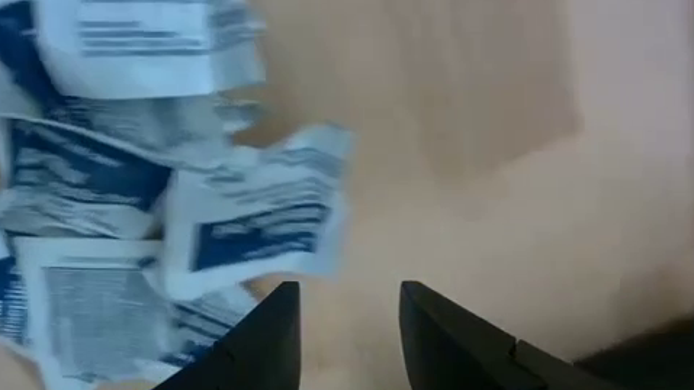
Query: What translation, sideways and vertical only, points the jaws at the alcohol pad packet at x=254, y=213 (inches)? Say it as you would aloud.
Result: Left: one inch / up: one inch
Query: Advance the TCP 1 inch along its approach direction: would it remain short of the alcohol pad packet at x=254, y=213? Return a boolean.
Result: False
